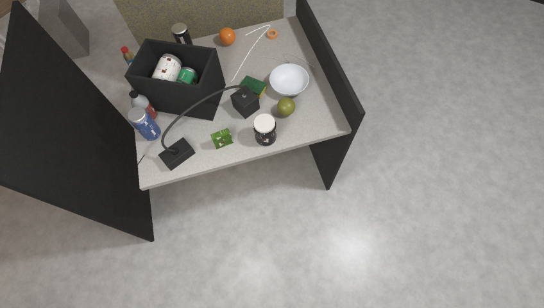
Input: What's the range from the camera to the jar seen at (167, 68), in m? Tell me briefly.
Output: It's about 1.09 meters away.
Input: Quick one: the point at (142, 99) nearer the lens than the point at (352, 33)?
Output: yes
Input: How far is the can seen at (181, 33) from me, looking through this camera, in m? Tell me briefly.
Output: 1.32 meters.
